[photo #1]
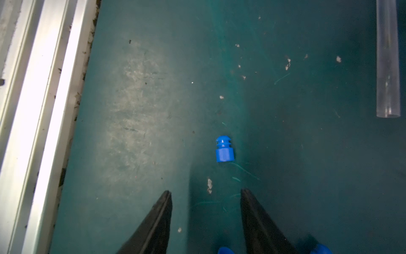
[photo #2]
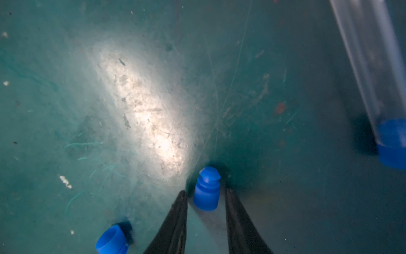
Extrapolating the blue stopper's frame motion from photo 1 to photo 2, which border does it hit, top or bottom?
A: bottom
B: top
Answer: A
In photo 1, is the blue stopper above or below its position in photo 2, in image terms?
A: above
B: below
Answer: A
